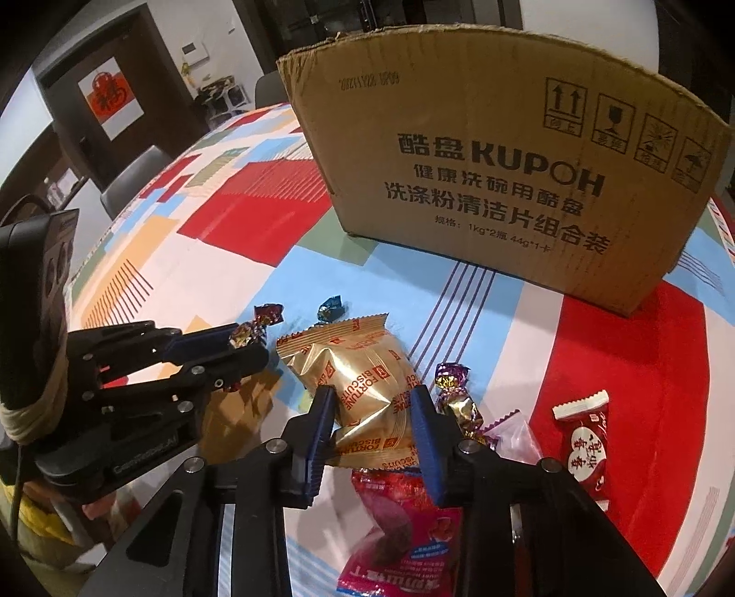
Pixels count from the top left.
[INFO] distance from camera to point (452, 286) (cm): 18
[INFO] range to point (313, 244) (cm): 24
[INFO] point (161, 390) distance to camera (cm): 10
[INFO] farther item, point (348, 322) vs point (165, 141): point (165, 141)
